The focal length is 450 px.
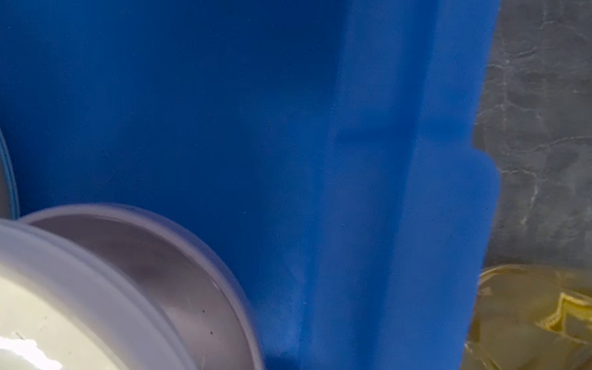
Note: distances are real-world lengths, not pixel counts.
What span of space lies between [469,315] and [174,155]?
0.130m

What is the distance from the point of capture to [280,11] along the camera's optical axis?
192mm

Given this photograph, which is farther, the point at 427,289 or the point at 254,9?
the point at 254,9

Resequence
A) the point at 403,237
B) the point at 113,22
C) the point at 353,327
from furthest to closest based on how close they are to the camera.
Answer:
the point at 113,22 → the point at 353,327 → the point at 403,237

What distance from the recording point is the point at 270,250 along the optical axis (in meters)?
0.197

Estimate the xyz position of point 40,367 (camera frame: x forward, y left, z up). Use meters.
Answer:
(0.115, 0.075, -0.050)

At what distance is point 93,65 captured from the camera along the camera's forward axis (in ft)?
0.610

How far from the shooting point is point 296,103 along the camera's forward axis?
195 mm

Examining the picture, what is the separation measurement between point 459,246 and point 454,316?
15mm

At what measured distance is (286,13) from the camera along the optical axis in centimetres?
19.3

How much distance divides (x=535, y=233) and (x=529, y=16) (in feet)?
0.266

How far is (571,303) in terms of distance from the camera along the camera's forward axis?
144mm

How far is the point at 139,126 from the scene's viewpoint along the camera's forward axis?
0.621 ft

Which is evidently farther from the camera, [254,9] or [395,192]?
[254,9]

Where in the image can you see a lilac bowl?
(181, 298)

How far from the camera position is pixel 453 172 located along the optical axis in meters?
0.107

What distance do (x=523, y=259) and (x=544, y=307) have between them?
2.65 inches

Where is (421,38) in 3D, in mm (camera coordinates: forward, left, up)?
(112, -26, 29)
